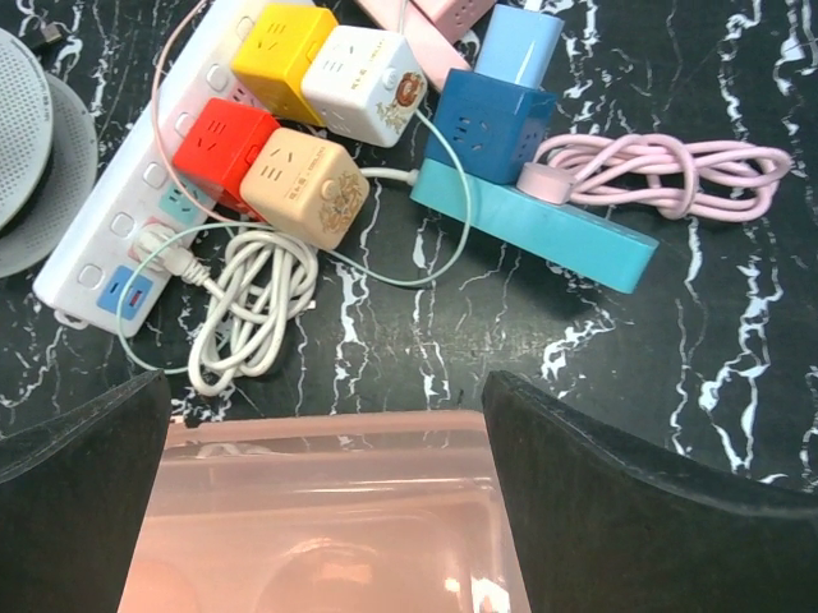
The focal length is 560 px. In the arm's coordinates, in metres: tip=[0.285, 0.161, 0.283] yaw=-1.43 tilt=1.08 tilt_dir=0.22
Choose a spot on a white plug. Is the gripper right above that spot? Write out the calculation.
White plug: at (363, 86)
Where the gripper would land: (382, 407)
Error right in the image ≈ 0.000 m
Error up in the image ≈ 0.196 m
Image right, in the arm's axes = (cos(yaw), sin(yaw)) = (cos(-1.43), sin(-1.43)) = (0.140, -0.990)
Image up, in the arm's axes = (-sin(yaw), cos(yaw)) = (0.990, 0.140)
Move = error right · image right + error up · image up = 0.000 · (0.140, -0.990) + 0.196 · (0.990, 0.140) = (0.194, 0.027) m
Goal = tip + move = (0.285, 0.161) + (0.194, 0.027) = (0.479, 0.188) m
Distance to move = √(0.194² + 0.027²) = 0.196 m
Lined up (within 0.02 m)? 0.196 ≥ 0.02, so no
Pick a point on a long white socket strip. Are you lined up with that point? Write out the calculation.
Long white socket strip: at (137, 198)
Where the gripper would land: (382, 407)
Error right in the image ≈ -0.162 m
Error up in the image ≈ 0.144 m
Image right, in the arm's axes = (cos(yaw), sin(yaw)) = (cos(-1.43), sin(-1.43)) = (0.140, -0.990)
Image up, in the arm's axes = (-sin(yaw), cos(yaw)) = (0.990, 0.140)
Move = error right · image right + error up · image up = -0.162 · (0.140, -0.990) + 0.144 · (0.990, 0.140) = (0.120, 0.181) m
Goal = tip + move = (0.285, 0.161) + (0.120, 0.181) = (0.405, 0.342) m
Distance to move = √(0.120² + 0.181²) = 0.217 m
Lined up (within 0.02 m)? 0.217 ≥ 0.02, so no
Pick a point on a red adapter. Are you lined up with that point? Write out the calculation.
Red adapter: at (234, 127)
Where the gripper would land: (382, 407)
Error right in the image ≈ -0.089 m
Error up in the image ≈ 0.184 m
Image right, in the arm's axes = (cos(yaw), sin(yaw)) = (cos(-1.43), sin(-1.43)) = (0.140, -0.990)
Image up, in the arm's axes = (-sin(yaw), cos(yaw)) = (0.990, 0.140)
Move = error right · image right + error up · image up = -0.089 · (0.140, -0.990) + 0.184 · (0.990, 0.140) = (0.170, 0.114) m
Goal = tip + move = (0.285, 0.161) + (0.170, 0.114) = (0.455, 0.275) m
Distance to move = √(0.170² + 0.114²) = 0.205 m
Lined up (within 0.02 m)? 0.205 ≥ 0.02, so no
